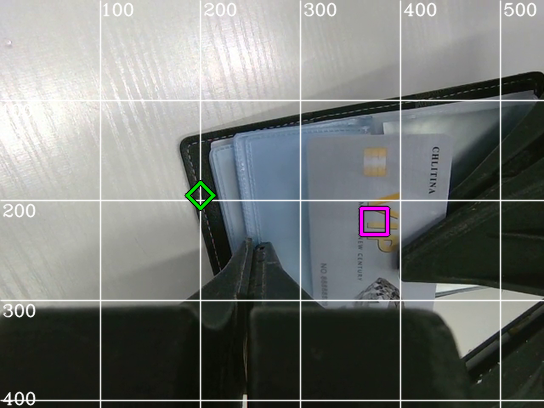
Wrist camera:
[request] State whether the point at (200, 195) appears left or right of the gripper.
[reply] Left, as far as I can tell.
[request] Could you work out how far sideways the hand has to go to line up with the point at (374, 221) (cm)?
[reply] Approximately 4.6cm right.
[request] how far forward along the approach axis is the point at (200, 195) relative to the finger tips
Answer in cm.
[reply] The point at (200, 195) is 1.5cm ahead.
